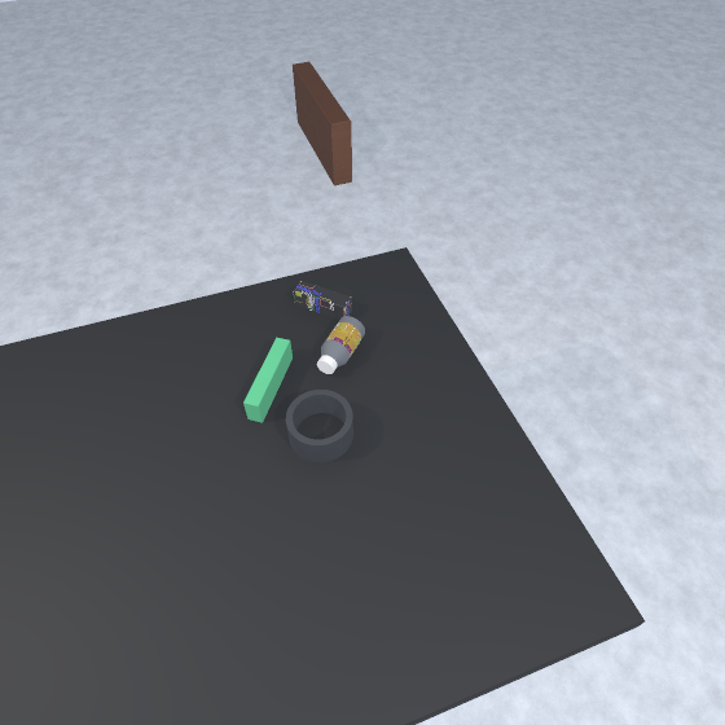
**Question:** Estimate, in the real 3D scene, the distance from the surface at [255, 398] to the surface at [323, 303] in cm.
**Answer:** 22.9

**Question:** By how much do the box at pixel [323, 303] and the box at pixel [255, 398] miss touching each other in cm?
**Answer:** 10.9

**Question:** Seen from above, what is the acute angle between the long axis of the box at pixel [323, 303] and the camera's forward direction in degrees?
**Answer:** 65

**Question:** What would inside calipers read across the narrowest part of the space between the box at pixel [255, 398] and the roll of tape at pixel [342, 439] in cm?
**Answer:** 4.4

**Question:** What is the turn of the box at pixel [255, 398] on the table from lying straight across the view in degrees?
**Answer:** 74

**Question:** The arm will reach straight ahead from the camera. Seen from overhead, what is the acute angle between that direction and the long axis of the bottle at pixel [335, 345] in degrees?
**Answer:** 26

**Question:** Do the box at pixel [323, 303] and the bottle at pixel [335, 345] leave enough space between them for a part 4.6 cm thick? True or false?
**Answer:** False.

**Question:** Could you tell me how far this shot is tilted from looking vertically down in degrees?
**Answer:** 39

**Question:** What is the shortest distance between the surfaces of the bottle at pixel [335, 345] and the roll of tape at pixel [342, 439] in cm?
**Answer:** 5.5

